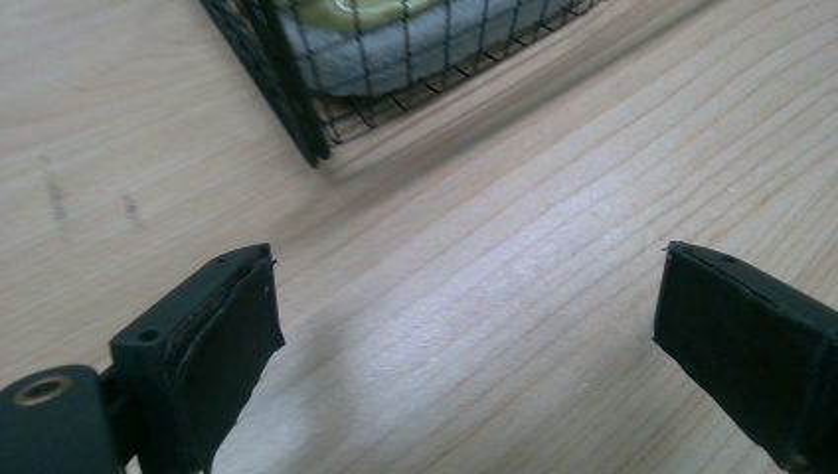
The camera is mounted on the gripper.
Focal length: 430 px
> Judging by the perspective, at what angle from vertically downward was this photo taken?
24 deg
